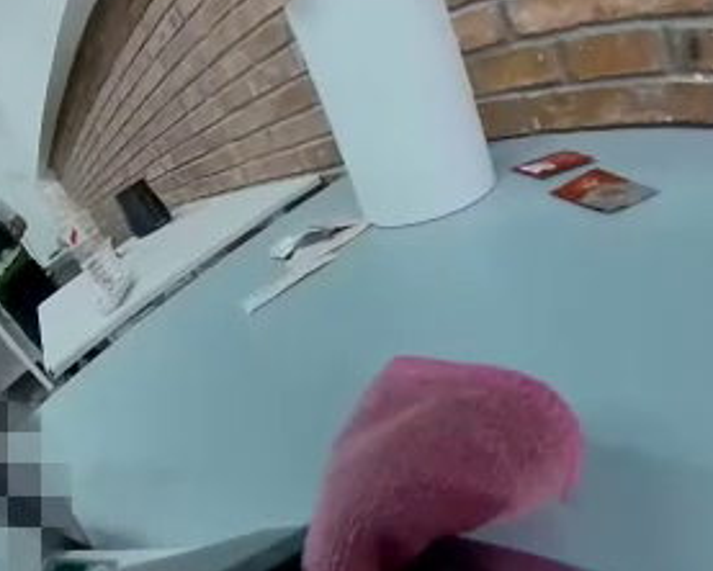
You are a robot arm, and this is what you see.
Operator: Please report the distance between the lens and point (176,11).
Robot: 756 millimetres
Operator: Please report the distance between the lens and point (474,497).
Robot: 80 millimetres
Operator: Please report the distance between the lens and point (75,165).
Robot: 2168 millimetres
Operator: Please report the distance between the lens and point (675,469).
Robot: 100 millimetres
